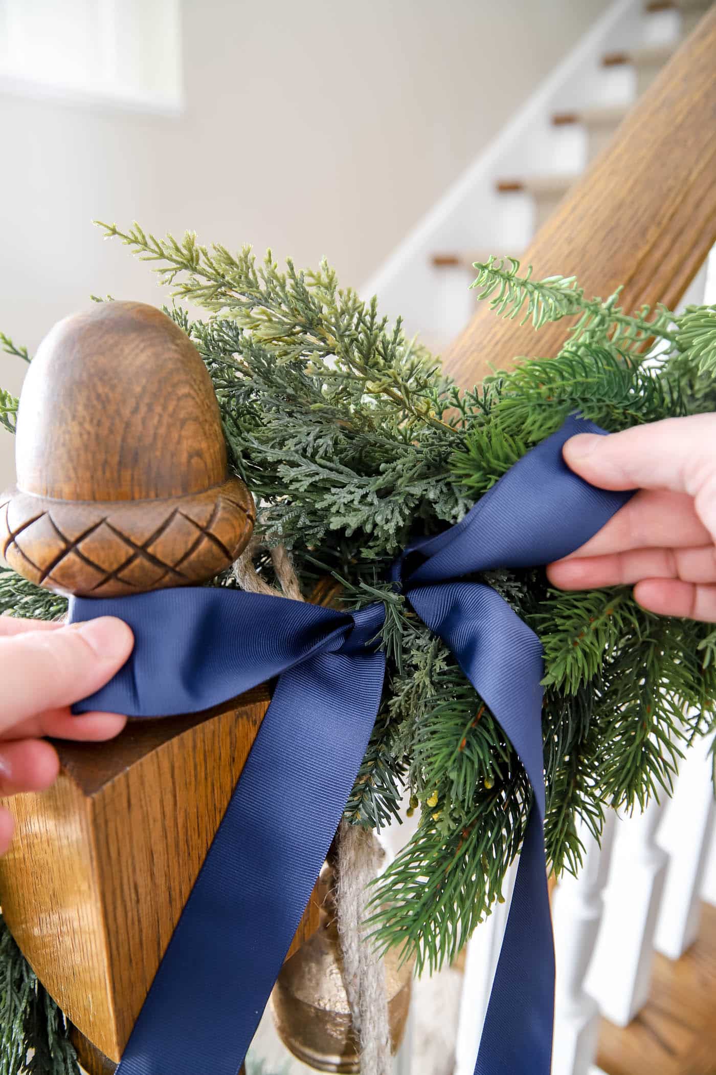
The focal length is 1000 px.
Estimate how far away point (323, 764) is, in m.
0.554
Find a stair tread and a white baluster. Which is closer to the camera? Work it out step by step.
Stair tread: at (465, 258), depth ≈ 233.1 cm
White baluster: at (629, 917), depth ≈ 104.3 cm
Compare the depths: 104.3 < 233.1
Closer: white baluster
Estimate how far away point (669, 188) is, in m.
0.790
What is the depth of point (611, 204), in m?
0.796
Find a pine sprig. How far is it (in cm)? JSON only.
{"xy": [567, 304], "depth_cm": 60.4}
